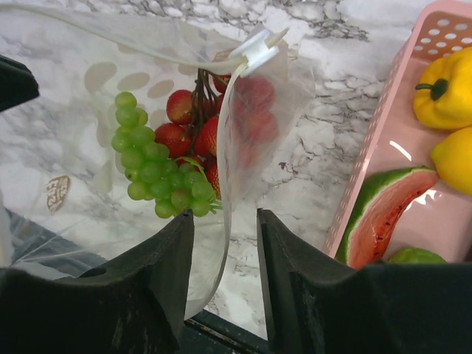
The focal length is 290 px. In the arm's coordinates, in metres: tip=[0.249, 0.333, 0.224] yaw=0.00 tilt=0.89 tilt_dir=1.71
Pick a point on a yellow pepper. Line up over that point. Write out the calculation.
Yellow pepper: at (443, 97)
Spot straight below the gripper: (263, 196)
Gap right in the image: about 0.173 m
Gap up in the image: about 0.092 m
Image right, in the arm's axes = (cos(yaw), sin(yaw)) = (cos(0.00), sin(0.00)) = (1.000, 0.000)
Image up, in the arm's axes = (-sin(yaw), cos(yaw)) = (0.000, 1.000)
Move = gap right * image right + gap up * image up = 0.173 * (1.000, 0.000) + 0.092 * (0.000, 1.000) = (0.173, 0.092) m
Goal = tip + move = (0.249, 0.333) + (0.173, 0.092) = (0.422, 0.425) m
Length of the move = sqrt(0.173^2 + 0.092^2) = 0.196 m
Already lined up (within 0.02 m)? 0.196 >= 0.02, so no
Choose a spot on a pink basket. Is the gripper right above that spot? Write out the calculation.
Pink basket: at (435, 224)
Spot straight below the gripper: (263, 196)
Gap right in the image: about 0.191 m
Gap up in the image: about -0.033 m
Image right, in the arm's axes = (cos(yaw), sin(yaw)) = (cos(0.00), sin(0.00)) = (1.000, 0.000)
Image up, in the arm's axes = (-sin(yaw), cos(yaw)) = (0.000, 1.000)
Move = gap right * image right + gap up * image up = 0.191 * (1.000, 0.000) + (-0.033) * (0.000, 1.000) = (0.191, -0.033) m
Goal = tip + move = (0.249, 0.333) + (0.191, -0.033) = (0.440, 0.300) m
Length of the move = sqrt(0.191^2 + (-0.033)^2) = 0.194 m
Lined up (within 0.02 m)? 0.194 >= 0.02, so no
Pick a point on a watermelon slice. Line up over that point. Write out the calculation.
Watermelon slice: at (387, 192)
Spot straight below the gripper: (263, 196)
Gap right in the image: about 0.130 m
Gap up in the image: about 0.006 m
Image right, in the arm's axes = (cos(yaw), sin(yaw)) = (cos(0.00), sin(0.00)) = (1.000, 0.000)
Image up, in the arm's axes = (-sin(yaw), cos(yaw)) = (0.000, 1.000)
Move = gap right * image right + gap up * image up = 0.130 * (1.000, 0.000) + 0.006 * (0.000, 1.000) = (0.130, 0.006) m
Goal = tip + move = (0.249, 0.333) + (0.130, 0.006) = (0.379, 0.339) m
Length of the move = sqrt(0.130^2 + 0.006^2) = 0.130 m
Already lined up (within 0.02 m)? 0.130 >= 0.02, so no
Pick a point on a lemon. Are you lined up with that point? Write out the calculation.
Lemon: at (451, 156)
Spot straight below the gripper: (263, 196)
Gap right in the image: about 0.186 m
Gap up in the image: about 0.039 m
Image right, in the arm's axes = (cos(yaw), sin(yaw)) = (cos(0.00), sin(0.00)) = (1.000, 0.000)
Image up, in the arm's axes = (-sin(yaw), cos(yaw)) = (0.000, 1.000)
Move = gap right * image right + gap up * image up = 0.186 * (1.000, 0.000) + 0.039 * (0.000, 1.000) = (0.186, 0.039) m
Goal = tip + move = (0.249, 0.333) + (0.186, 0.039) = (0.435, 0.372) m
Length of the move = sqrt(0.186^2 + 0.039^2) = 0.190 m
Lined up (within 0.02 m)? 0.190 >= 0.02, so no
